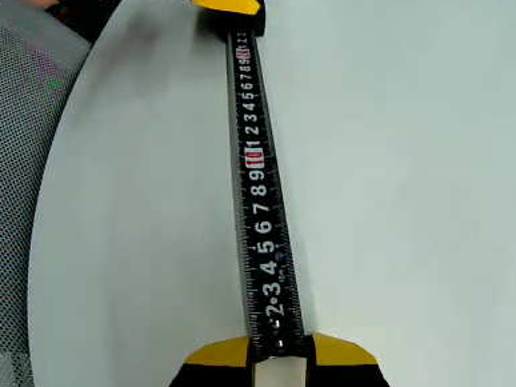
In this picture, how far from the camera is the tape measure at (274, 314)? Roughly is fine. 11 cm
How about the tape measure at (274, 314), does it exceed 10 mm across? yes
